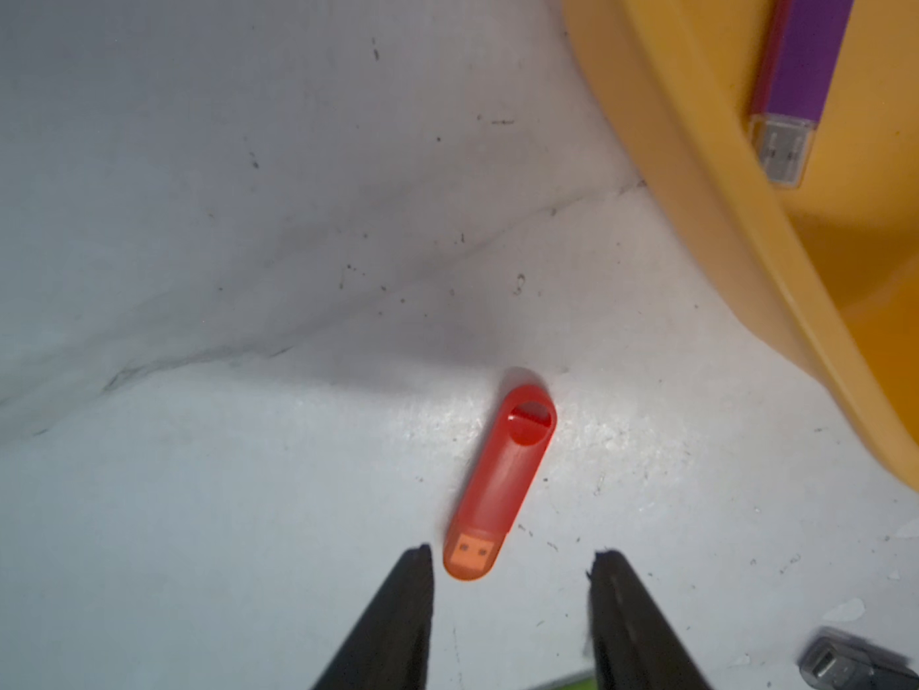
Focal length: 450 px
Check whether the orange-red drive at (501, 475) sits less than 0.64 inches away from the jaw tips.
No.
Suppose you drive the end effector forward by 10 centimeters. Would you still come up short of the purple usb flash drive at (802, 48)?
No.
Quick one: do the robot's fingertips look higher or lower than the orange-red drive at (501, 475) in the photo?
Lower.
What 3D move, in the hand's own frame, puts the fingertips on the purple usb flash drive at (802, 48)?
6.7 centimeters right, 9.5 centimeters up, 6.0 centimeters forward.
